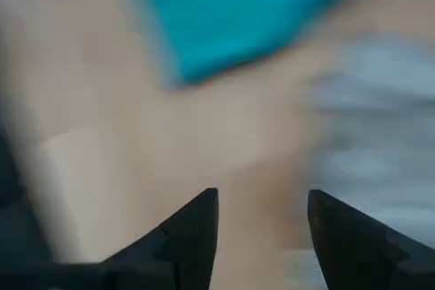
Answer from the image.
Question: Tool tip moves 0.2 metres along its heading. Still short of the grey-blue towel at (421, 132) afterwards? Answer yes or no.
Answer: No.

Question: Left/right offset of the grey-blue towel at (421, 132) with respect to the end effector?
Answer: About 4.9 inches to the right, I think.

